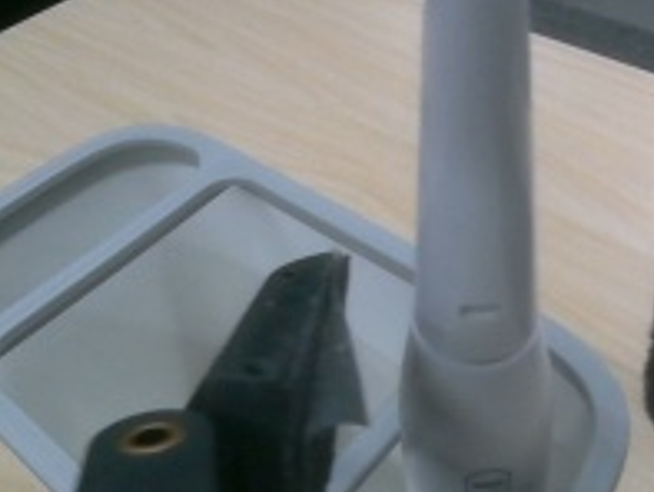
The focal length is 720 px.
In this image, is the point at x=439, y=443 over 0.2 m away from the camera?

nope

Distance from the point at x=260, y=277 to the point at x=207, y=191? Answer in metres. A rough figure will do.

0.04

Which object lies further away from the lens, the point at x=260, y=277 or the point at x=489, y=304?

point at x=260, y=277

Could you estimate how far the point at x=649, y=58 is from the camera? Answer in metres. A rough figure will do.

1.50

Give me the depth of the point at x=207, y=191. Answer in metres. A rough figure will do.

0.18

